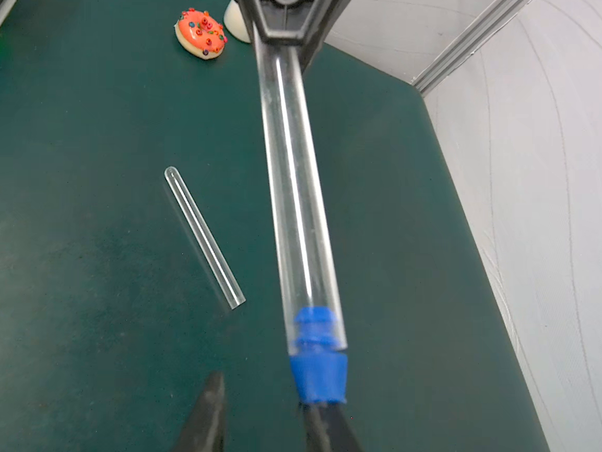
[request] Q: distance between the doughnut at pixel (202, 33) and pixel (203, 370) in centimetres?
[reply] 41.6 centimeters
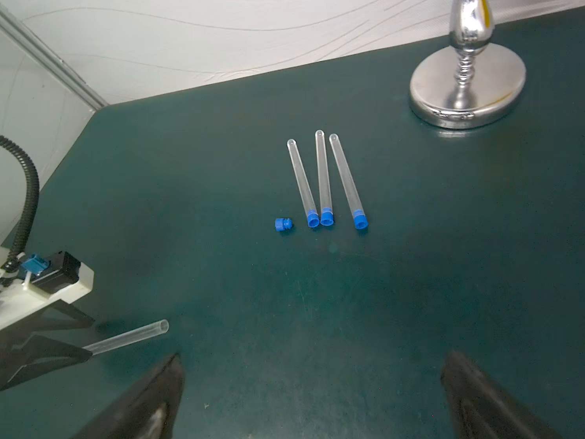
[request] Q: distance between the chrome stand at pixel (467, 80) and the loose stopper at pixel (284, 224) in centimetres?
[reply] 30.8 centimeters
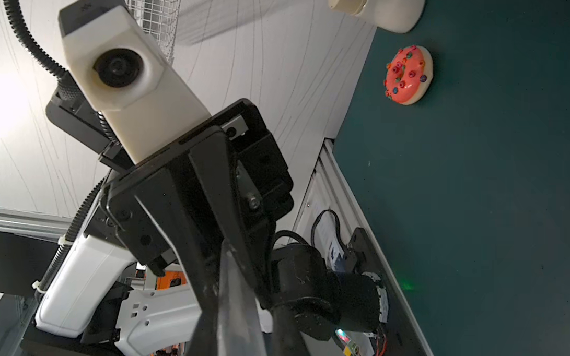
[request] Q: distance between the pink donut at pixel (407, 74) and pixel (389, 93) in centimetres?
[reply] 3.5 centimeters
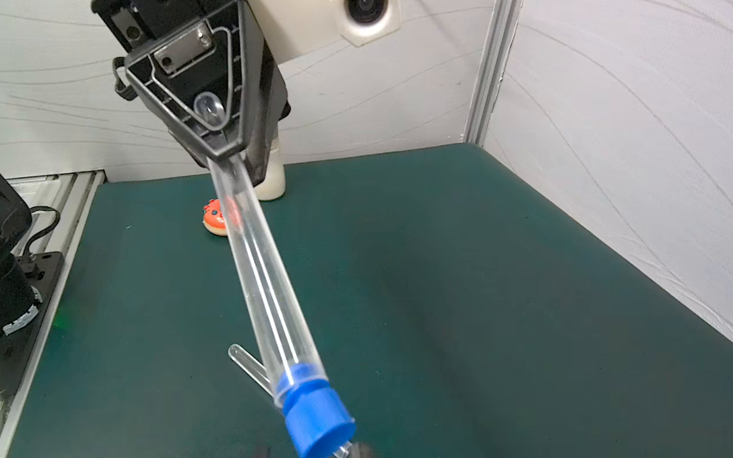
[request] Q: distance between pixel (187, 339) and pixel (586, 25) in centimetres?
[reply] 67.5 centimeters
